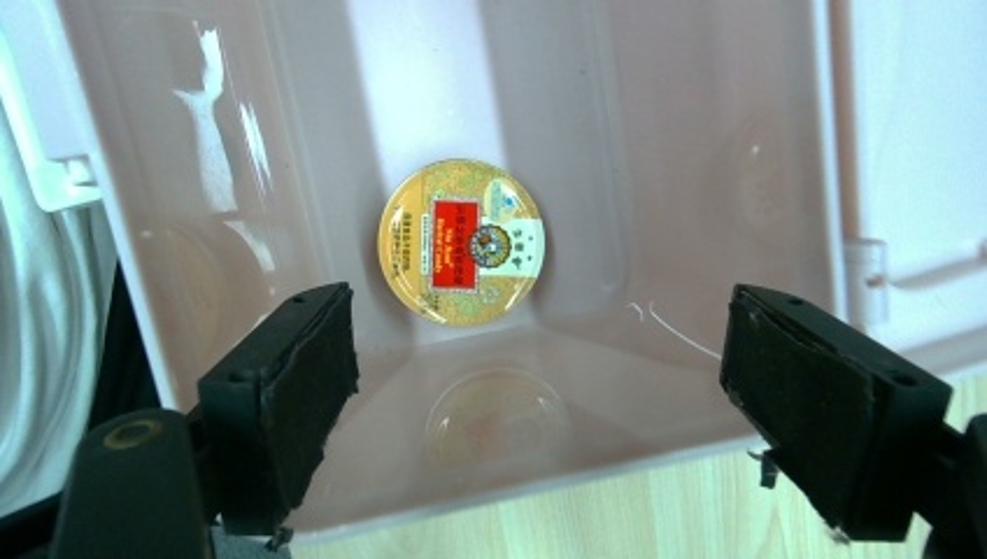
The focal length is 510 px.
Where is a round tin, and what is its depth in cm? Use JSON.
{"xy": [462, 236], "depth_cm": 21.2}
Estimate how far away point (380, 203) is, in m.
0.229
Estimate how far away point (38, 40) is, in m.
0.115
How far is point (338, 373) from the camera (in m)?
0.087
